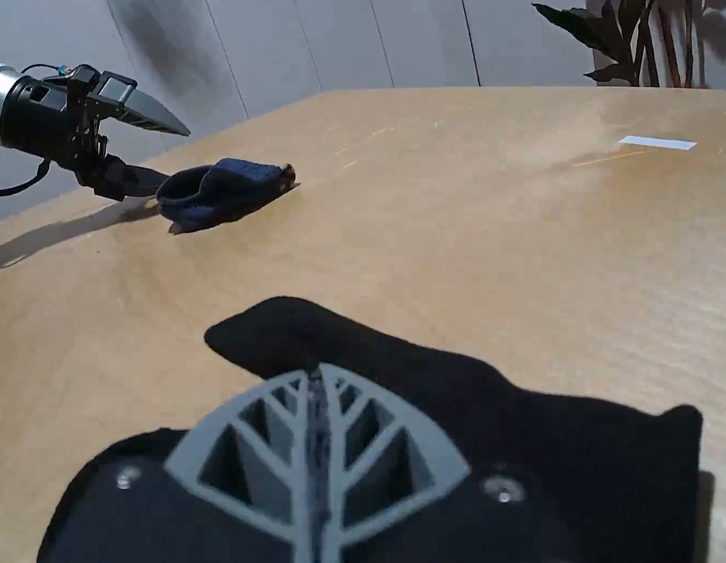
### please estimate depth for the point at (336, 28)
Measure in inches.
96.5

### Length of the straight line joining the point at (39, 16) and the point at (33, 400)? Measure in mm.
2252

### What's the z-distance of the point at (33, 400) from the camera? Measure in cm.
23.2

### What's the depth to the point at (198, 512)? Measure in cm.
6.9

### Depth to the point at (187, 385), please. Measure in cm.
21.1

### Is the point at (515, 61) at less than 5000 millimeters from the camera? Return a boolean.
true

